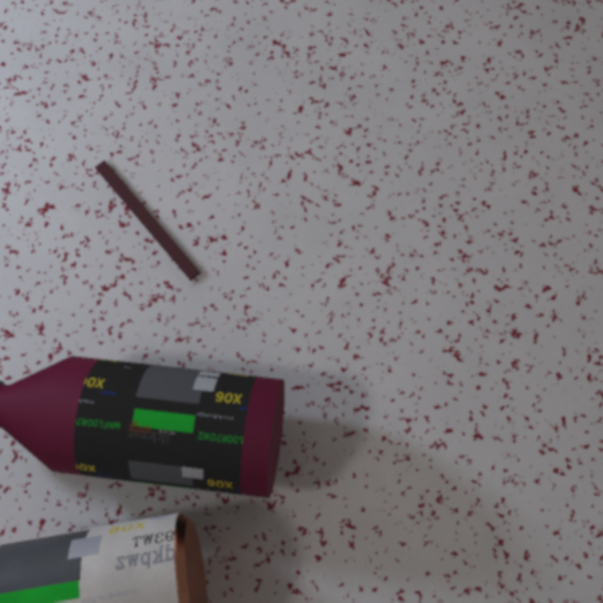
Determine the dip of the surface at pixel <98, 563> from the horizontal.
24°.

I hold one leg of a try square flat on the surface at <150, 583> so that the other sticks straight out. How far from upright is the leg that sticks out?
1°.

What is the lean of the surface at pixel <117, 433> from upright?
68°.

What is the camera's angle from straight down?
19°.

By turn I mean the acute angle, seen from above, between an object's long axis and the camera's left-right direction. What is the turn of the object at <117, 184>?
50°.

